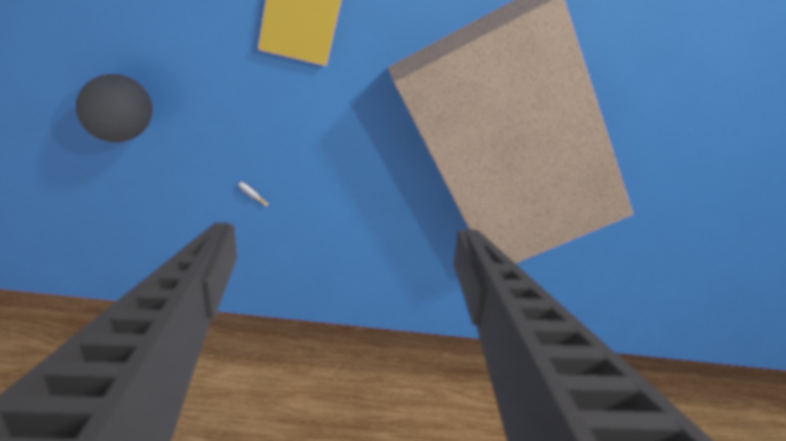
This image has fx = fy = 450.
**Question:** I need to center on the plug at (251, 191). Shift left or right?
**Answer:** left

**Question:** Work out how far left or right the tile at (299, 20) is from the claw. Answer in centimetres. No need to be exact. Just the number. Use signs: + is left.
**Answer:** 4

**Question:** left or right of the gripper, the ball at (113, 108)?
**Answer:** left

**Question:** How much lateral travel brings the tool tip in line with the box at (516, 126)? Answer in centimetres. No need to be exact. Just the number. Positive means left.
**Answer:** -13

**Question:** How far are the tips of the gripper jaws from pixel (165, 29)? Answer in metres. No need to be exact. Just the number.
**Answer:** 0.31

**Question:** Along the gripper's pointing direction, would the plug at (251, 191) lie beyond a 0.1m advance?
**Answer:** yes

